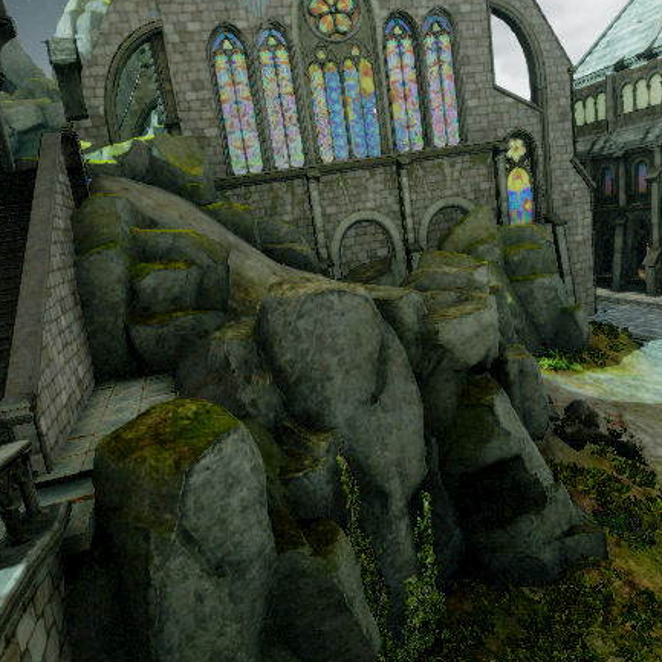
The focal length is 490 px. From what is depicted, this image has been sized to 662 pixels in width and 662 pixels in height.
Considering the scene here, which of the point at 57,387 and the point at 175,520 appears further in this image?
the point at 57,387

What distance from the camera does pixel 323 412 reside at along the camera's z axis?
1011 centimetres

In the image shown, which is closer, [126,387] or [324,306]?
[324,306]

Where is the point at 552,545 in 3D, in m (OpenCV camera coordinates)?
(5.14, 5.01, 12.29)

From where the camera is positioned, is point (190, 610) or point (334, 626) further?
point (334, 626)

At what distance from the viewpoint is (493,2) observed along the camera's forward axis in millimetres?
25616

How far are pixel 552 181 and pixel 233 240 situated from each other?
2045 cm

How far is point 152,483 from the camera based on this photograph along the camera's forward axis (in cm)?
680

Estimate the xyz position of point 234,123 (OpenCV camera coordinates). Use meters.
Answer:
(-11.66, -24.85, 56.47)

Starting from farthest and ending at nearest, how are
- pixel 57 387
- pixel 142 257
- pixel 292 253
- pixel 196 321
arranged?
pixel 292 253, pixel 142 257, pixel 196 321, pixel 57 387

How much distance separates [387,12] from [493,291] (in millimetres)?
16722

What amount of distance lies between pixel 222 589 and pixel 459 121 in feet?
85.0

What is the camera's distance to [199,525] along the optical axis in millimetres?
6984

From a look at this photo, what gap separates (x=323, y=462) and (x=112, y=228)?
9.25 meters

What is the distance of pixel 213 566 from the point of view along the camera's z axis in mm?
7173

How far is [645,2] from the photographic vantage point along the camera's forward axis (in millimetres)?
32911

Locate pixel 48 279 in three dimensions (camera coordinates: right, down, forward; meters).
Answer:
(-6.01, -1.11, 9.80)

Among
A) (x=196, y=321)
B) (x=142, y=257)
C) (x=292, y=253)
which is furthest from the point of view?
(x=292, y=253)

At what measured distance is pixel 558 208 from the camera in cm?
2918

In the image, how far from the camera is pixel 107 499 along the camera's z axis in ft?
23.6

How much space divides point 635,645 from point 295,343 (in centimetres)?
908

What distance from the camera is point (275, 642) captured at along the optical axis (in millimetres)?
8150

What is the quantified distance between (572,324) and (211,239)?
18.3 metres
